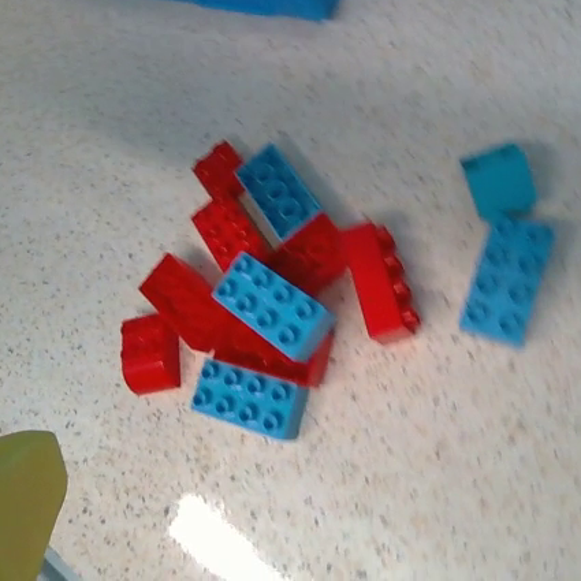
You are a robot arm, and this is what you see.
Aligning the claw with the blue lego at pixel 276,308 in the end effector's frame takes 2.5 cm left and 7.9 cm down.
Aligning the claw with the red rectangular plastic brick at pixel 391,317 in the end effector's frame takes 3.5 cm right and 7.7 cm down.
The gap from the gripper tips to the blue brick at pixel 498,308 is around 19.7 cm.
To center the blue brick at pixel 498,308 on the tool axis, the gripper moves 8.8 cm right and 6.9 cm down.
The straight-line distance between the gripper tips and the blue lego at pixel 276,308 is 19.6 cm.
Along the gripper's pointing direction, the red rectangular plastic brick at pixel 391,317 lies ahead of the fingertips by 16.6 cm.
